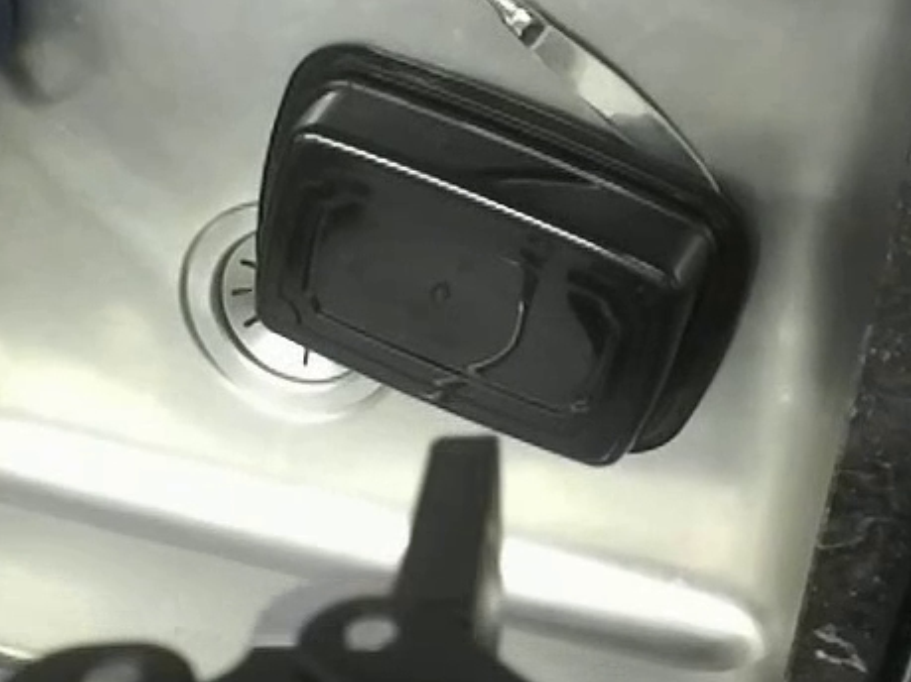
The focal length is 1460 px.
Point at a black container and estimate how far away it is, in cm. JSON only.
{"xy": [475, 288], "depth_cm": 64.6}
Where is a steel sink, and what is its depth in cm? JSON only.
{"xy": [120, 451], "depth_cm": 77.7}
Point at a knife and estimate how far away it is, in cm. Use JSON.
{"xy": [536, 24], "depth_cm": 61.4}
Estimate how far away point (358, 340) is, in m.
0.672
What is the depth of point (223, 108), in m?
0.664
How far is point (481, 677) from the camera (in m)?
0.108
